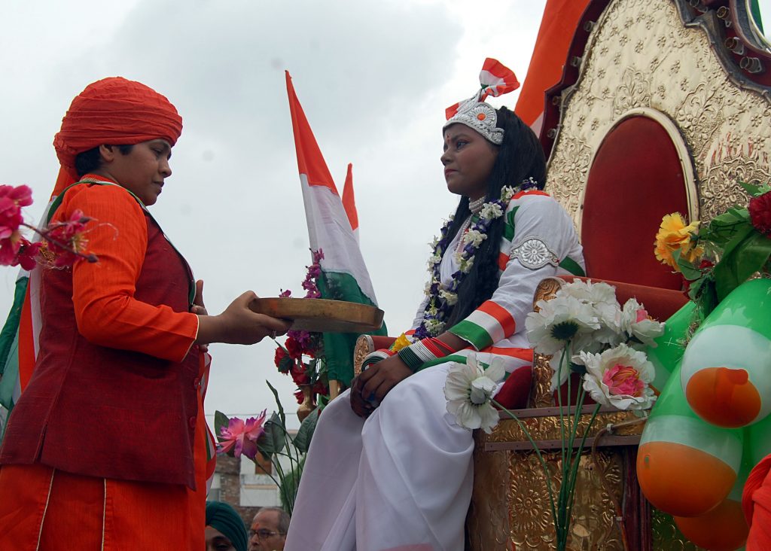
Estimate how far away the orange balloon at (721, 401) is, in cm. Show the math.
Endpoints: (685, 397), (761, 397)
Real size ≈ 16.0 cm
Apparent size = 761 - 685 = 76 px
Focal length ≈ 890 px
Distance = focal length * real size / apparent size = 890 * 16.0 / 76 = 187.4 cm
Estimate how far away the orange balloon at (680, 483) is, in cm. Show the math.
Endpoints: (637, 477), (737, 477)
Real size ≈ 22.0 cm
Apparent size = 737 - 637 = 100 px
Distance = focal length * real size / apparent size = 890 * 22.0 / 100 = 195.8 cm
